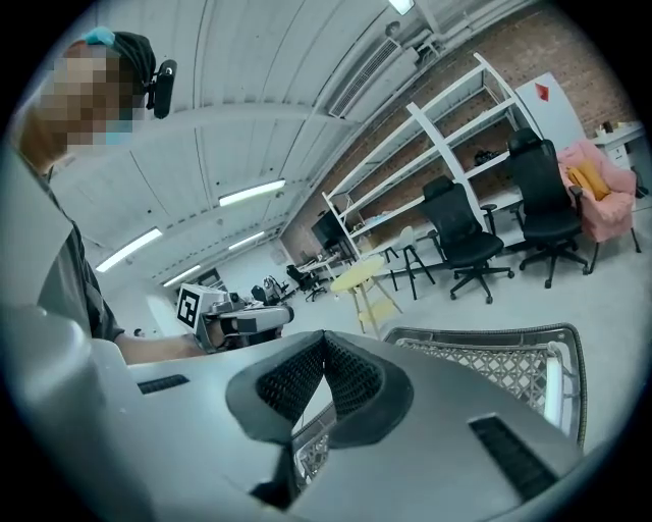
Input: Give me the depth of point 343,197. In metres, please.
Output: about 3.19 m
Input: Point 291,231 closer than point 427,322? Yes or no?
Output: no
Input: Not the pixel distance, the real one: how far is point 283,204 from point 291,231? In metres, please.
Output: about 1.32 m
Input: Along the camera's optical axis, how much farther is point 338,203 than point 327,116? In metres, please.
Output: about 1.63 m
Input: Point 283,204 or point 430,208, which one's closer?
Output: point 430,208
